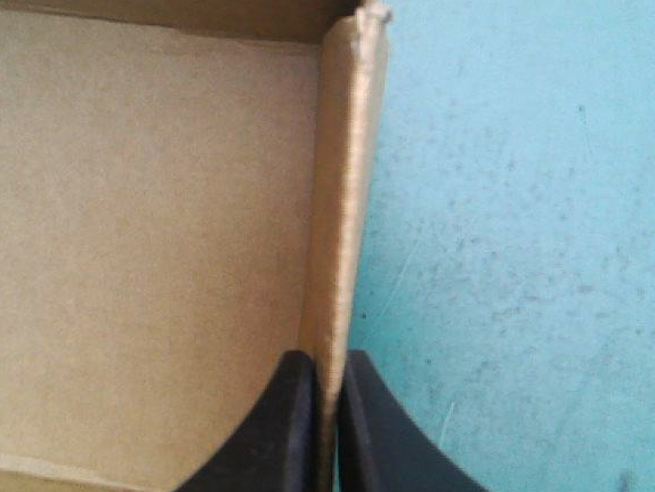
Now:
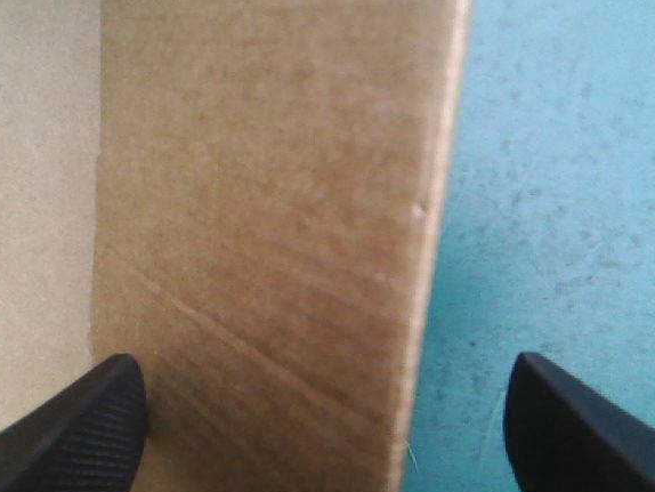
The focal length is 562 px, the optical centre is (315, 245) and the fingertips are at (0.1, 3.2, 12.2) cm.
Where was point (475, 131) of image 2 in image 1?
[430, 193]
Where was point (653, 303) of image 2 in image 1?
[566, 329]
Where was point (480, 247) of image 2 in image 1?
[434, 282]
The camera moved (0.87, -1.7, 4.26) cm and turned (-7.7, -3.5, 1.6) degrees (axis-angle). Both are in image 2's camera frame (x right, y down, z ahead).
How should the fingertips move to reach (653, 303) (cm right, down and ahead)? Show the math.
In image 1: (566, 329)
Lens distortion: small
With the camera's turn undone = (566, 329) rotated by (7.7, 3.5, -1.6) degrees = (607, 247)
Shift in y = 247 − 303 = -56 px
Pixels from centre = 247 − 245 = 2 px
Depth = (focal length × move down − pixels from centre × move ahead) ÷ shift = (562 × (-1.7) − 2 × 4.26) ÷ (-56) = (-955.4 − 8.52) ÷ (-56) = -963.92 ÷ (-56) = 17.2 cm
Right of the camera ≈ 10.2 cm
Down from the camera ≈ 1.7 cm
Offset = (right, down, depth) − fingertips = (10.2, 1.7, 17.2) − (0.1, 3.2, 12.2) = (10.1, -1.5, 5.0) cm
If I closed now, would that point be between the fingertips? no
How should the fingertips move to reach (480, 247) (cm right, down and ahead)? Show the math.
In image 1: (434, 282)
Lens distortion: small
With the camera's turn undone = (434, 282) rotated by (7.7, 3.5, -1.6) degrees = (470, 202)
Shift in y = 202 − 247 = -45 px
Pixels from centre = 202 − 245 = -43 px
Depth = (focal length × move down − pixels from centre × move ahead) ÷ shift = (562 × (-1.7) − (-43) × 4.26) ÷ (-45) = (-955.4 − (-183.18)) ÷ (-45) = -772.22 ÷ (-45) = 17.2 cm
Right of the camera = (x − centre x) × depth ÷ focal length = (480 − 315) × 17.2 ÷ 562 = 5.0 cm
Down from the camera = (y − centre y) × depth ÷ focal length = (247 − 245) × 17.2 ÷ 562 = 0.1 cm
Offset = (right, down, depth) − fingertips = (5.0, 0.1, 17.2) − (0.1, 3.2, 12.2) = (4.9, -3.1, 5.0) cm
If I closed now, would that point be between the fingertips? no
